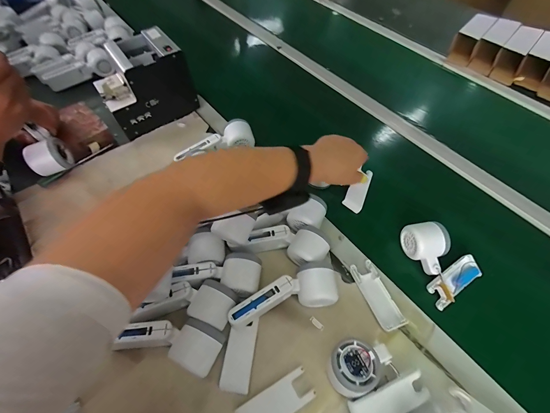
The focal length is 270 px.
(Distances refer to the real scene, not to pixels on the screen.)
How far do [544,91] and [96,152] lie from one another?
1095 millimetres

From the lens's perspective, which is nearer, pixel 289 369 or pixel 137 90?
pixel 289 369

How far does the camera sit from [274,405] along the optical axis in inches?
13.18

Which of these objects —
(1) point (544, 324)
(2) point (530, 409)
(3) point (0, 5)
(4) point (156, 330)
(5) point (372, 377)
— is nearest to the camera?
(5) point (372, 377)

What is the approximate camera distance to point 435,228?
1.408 ft

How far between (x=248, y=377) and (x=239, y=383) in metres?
0.013

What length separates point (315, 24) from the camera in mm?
1666

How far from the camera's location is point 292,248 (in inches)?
16.77

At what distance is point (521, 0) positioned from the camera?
1.578 meters

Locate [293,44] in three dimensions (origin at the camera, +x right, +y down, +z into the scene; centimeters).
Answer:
(12.6, -108.6, 178.2)

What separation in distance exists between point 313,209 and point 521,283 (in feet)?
1.327

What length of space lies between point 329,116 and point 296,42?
1.229 m

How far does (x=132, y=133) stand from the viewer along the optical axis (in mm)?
572

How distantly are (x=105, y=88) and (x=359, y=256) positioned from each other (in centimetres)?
58.9

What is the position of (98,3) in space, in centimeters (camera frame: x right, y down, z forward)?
(-52.8, -60.5, 79.4)

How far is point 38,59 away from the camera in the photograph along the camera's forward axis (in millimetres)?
635

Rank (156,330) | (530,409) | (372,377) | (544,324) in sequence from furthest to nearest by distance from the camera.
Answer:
(544,324) → (530,409) → (156,330) → (372,377)

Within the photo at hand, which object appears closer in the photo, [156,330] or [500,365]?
[156,330]

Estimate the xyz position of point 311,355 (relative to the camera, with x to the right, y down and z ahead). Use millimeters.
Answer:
(51, 209, 373)

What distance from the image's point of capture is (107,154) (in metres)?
0.567

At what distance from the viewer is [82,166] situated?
53.8 cm

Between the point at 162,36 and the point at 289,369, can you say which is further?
the point at 162,36

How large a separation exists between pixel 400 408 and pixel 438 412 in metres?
0.042
